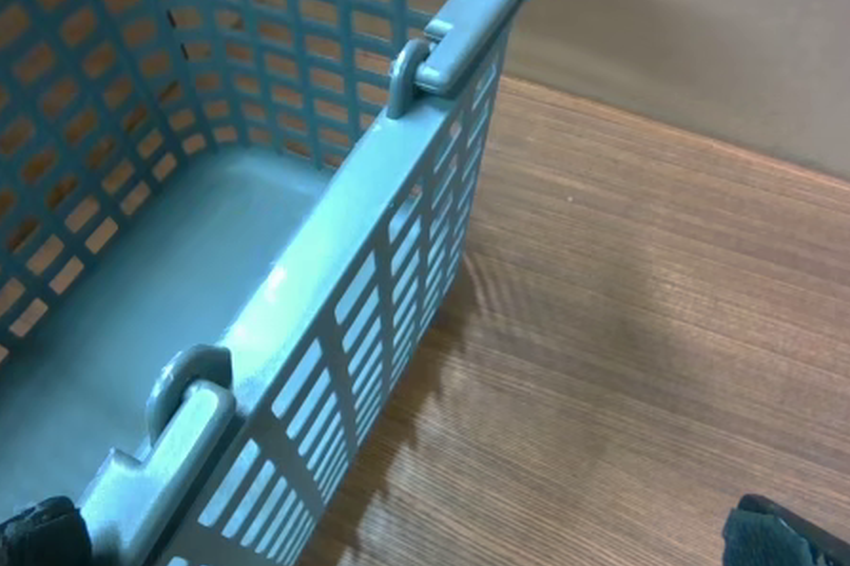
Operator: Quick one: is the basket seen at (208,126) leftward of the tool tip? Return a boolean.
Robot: true
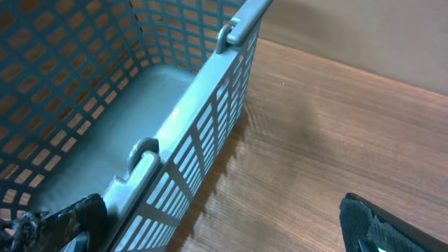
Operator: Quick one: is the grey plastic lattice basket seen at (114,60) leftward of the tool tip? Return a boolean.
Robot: true
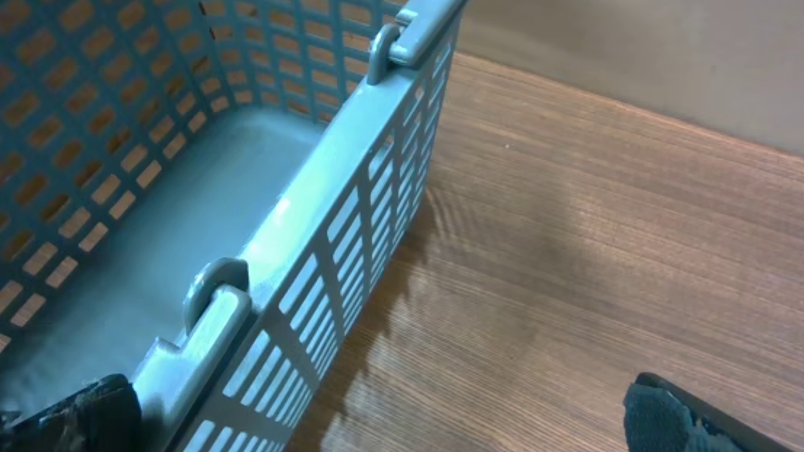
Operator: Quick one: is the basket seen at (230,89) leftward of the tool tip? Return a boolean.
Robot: true
